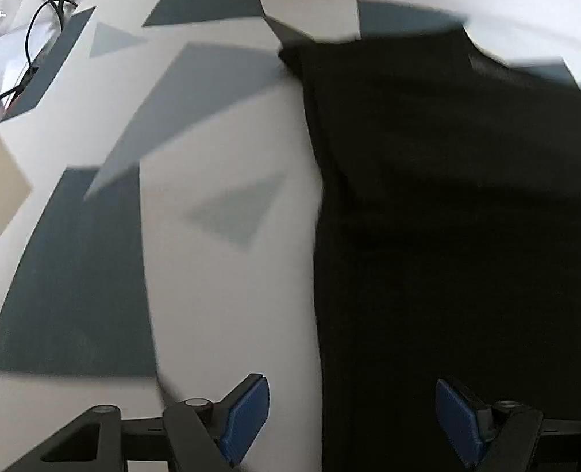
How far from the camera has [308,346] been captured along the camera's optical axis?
180 millimetres

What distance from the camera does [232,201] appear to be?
225 mm

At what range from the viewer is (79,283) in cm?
20.3

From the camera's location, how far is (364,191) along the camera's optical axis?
0.208m

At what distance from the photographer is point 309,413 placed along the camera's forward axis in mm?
164

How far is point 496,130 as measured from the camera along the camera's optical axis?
226mm

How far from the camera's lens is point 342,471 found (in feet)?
0.486

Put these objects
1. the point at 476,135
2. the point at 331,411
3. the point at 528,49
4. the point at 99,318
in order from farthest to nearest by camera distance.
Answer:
the point at 528,49
the point at 476,135
the point at 99,318
the point at 331,411

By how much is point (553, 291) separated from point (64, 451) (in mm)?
212

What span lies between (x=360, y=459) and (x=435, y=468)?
31mm

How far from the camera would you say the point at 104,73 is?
301 millimetres

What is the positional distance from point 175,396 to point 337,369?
0.071 meters

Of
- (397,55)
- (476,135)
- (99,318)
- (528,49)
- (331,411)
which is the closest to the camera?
(331,411)

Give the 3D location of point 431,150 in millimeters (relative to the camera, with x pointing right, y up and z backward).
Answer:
(74, 47, -218)

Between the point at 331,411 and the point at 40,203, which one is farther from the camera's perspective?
the point at 40,203

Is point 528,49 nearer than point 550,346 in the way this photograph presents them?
No

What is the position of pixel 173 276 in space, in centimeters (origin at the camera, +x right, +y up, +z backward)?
(-5.7, -1.9, -20.2)

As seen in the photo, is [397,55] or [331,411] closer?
[331,411]

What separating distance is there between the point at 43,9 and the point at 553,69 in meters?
0.516

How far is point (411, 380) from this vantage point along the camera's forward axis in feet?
0.546

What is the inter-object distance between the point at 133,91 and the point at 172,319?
18.4 cm

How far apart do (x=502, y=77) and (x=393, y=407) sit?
0.775 ft

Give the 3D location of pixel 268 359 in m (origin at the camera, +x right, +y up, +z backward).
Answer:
(-0.010, -0.052, -0.178)
